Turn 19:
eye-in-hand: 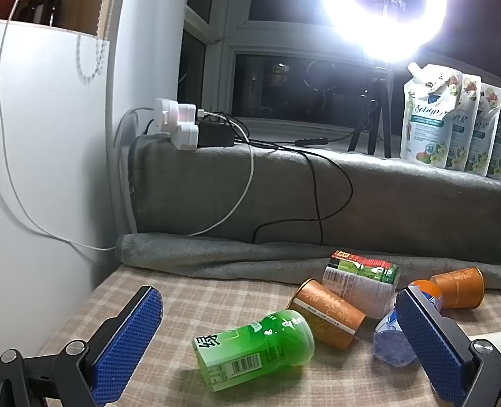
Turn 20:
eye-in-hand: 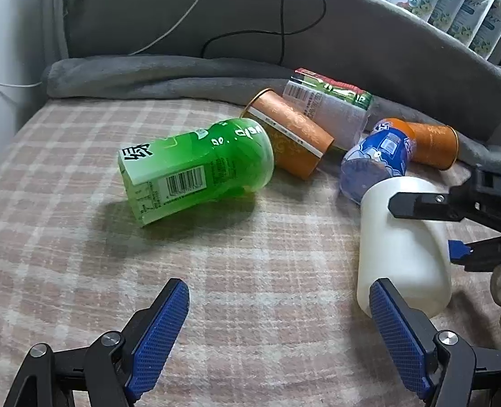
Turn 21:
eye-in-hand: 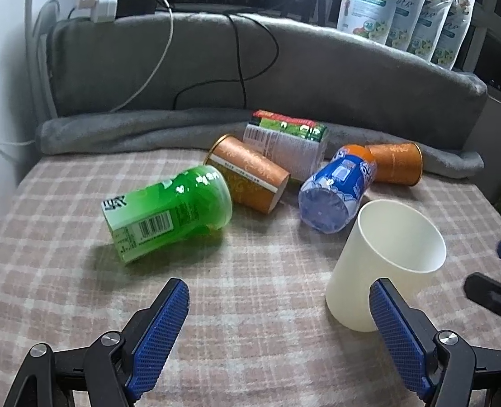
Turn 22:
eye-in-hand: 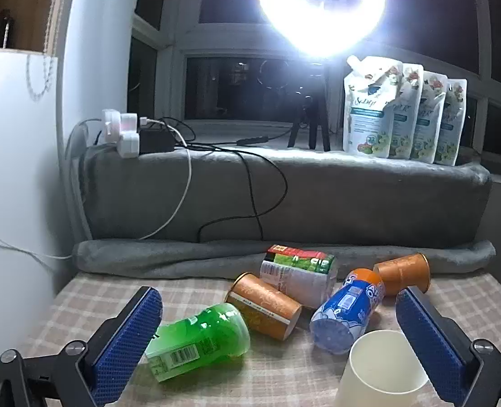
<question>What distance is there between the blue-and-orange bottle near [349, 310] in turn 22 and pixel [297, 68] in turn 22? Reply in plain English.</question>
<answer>About 1094 mm, straight-line.</answer>
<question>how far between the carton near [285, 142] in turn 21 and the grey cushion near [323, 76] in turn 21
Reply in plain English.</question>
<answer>Roughly 158 mm in a straight line.</answer>
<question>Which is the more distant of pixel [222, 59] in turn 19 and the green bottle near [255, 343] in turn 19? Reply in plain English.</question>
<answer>Pixel [222, 59] in turn 19, it's more distant.</answer>
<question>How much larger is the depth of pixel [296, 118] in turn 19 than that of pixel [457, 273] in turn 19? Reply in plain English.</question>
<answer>Roughly 828 mm farther from the camera.</answer>
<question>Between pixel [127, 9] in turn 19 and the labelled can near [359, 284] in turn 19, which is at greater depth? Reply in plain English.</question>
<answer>It's pixel [127, 9] in turn 19.</answer>
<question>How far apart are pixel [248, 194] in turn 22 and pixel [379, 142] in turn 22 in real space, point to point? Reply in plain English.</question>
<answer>I'd say 305 mm.</answer>
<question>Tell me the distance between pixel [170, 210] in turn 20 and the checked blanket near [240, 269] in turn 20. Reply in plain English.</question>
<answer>approx 67 mm</answer>
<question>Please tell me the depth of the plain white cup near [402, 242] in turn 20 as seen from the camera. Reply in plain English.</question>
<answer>It's roughly 162 mm from the lens.</answer>
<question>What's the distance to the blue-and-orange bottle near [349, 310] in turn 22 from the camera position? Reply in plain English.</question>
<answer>About 291 mm.</answer>
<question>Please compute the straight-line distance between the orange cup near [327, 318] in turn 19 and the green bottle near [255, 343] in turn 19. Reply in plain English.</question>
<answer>I'd say 96 mm.</answer>
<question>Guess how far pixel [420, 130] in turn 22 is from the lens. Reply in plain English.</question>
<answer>Approximately 535 mm.</answer>
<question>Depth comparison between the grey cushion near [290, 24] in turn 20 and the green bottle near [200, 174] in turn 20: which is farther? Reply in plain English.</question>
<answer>Looks like the grey cushion.</answer>
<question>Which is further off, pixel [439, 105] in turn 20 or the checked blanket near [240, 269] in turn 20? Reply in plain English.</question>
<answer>I'd go with pixel [439, 105] in turn 20.</answer>
